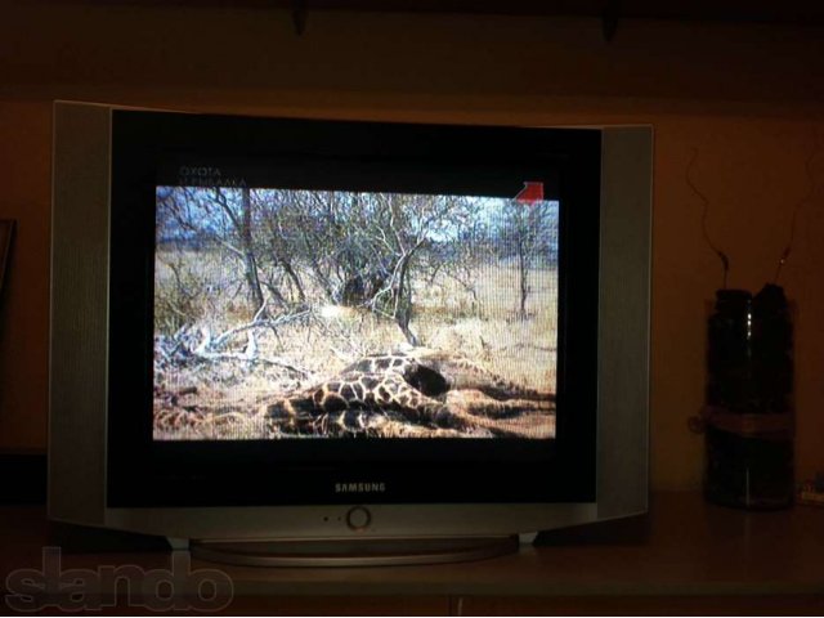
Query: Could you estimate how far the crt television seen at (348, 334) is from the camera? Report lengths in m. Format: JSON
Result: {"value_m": 1.222}
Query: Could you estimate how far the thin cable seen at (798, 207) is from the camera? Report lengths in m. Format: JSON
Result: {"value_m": 1.500}
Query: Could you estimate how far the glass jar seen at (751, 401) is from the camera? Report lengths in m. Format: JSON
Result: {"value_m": 1.360}
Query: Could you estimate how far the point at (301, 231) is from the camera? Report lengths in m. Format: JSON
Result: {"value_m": 1.221}
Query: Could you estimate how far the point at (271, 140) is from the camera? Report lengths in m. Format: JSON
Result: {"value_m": 1.218}
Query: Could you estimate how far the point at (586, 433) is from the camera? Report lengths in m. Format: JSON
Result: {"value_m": 1.251}
